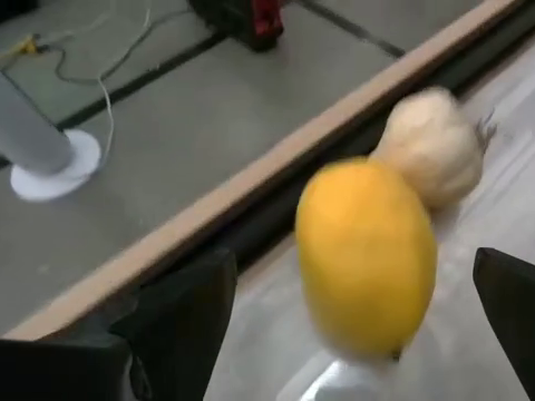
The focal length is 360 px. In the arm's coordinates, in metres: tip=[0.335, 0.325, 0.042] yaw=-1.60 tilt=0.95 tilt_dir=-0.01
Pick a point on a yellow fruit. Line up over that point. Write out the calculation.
Yellow fruit: pixel (367, 245)
Going straight down, the gripper lands at: (355, 267)
Offset right in the image ≈ 0.004 m
Offset up in the image ≈ 0.004 m
Image right, in the arm's axes = (cos(yaw), sin(yaw)) = (cos(-1.60), sin(-1.60)) = (-0.029, -1.000)
Image up, in the arm's axes = (-sin(yaw), cos(yaw)) = (1.000, -0.029)
Move = offset right × image right + offset up × image up = 0.004 × (-0.029, -1.000) + 0.004 × (1.000, -0.029) = (0.004, -0.004) m
Goal = tip + move = (0.335, 0.325) + (0.004, -0.004) = (0.339, 0.321) m
Distance to move = √(0.004² + (-0.004)²) = 0.006 m
Lined up before the move (within 0.02 m)? 0.006 < 0.02, so yes
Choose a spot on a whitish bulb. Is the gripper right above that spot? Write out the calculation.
Whitish bulb: pixel (434, 144)
Going straight down, the gripper lands at: (355, 267)
Offset right in the image ≈ 0.031 m
Offset up in the image ≈ 0.046 m
Image right, in the arm's axes = (cos(yaw), sin(yaw)) = (cos(-1.60), sin(-1.60)) = (-0.029, -1.000)
Image up, in the arm's axes = (-sin(yaw), cos(yaw)) = (1.000, -0.029)
Move = offset right × image right + offset up × image up = 0.031 × (-0.029, -1.000) + 0.046 × (1.000, -0.029) = (0.045, -0.032) m
Goal = tip + move = (0.335, 0.325) + (0.045, -0.032) = (0.380, 0.293) m
Distance to move = √(0.045² + (-0.032)²) = 0.055 m
Lined up (within 0.02 m)? 0.055 ≥ 0.02, so no
